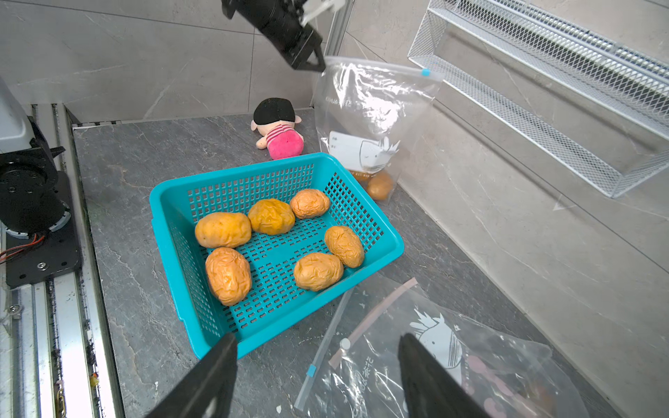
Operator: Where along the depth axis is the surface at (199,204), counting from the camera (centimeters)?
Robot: Its depth is about 39.8 cm.
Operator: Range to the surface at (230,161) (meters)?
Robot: 0.567 m or so.
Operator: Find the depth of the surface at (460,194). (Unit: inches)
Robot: That's 24.1 in.
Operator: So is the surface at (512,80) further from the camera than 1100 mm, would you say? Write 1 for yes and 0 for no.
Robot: 0
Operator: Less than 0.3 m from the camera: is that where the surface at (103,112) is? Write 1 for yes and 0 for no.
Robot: 0
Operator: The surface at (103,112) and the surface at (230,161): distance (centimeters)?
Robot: It's about 33.4 cm.
